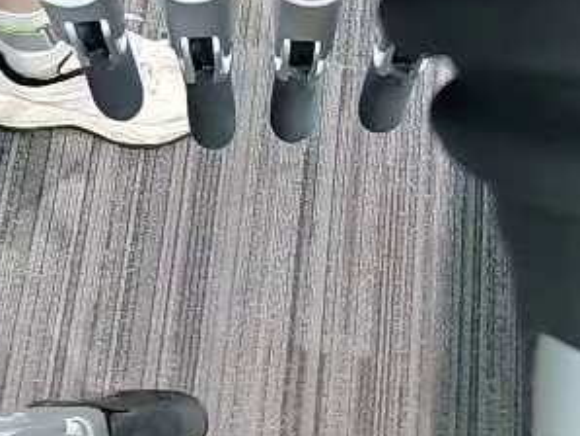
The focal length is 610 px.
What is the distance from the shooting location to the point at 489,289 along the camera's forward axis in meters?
0.633

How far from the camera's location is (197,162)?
639mm

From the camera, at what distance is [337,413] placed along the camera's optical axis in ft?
1.920

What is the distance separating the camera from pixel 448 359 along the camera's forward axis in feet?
1.999

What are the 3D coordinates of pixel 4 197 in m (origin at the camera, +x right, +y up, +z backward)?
(-0.276, 0.019, -0.597)

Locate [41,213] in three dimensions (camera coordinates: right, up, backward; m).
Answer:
(-0.242, 0.004, -0.599)

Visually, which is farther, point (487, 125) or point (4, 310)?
point (4, 310)

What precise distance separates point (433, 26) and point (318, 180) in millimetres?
589

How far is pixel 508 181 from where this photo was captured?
0.206 ft

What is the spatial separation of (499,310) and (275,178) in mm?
272

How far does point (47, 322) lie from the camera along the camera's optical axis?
1.883 feet

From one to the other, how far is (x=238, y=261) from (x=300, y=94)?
44.9 cm

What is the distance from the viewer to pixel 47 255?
1.936 feet

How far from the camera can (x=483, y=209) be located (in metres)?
0.658

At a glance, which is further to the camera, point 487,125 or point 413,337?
point 413,337

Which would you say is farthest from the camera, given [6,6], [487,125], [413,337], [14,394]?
[413,337]

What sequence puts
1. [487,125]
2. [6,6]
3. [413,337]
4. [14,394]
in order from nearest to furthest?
[487,125]
[6,6]
[14,394]
[413,337]

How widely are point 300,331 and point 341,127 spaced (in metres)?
0.227

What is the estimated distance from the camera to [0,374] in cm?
55.5

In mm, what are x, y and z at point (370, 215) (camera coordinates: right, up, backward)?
(86, 2, -646)

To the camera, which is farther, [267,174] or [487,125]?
[267,174]

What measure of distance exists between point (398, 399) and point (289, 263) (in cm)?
17.5

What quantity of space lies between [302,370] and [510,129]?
1.827 feet
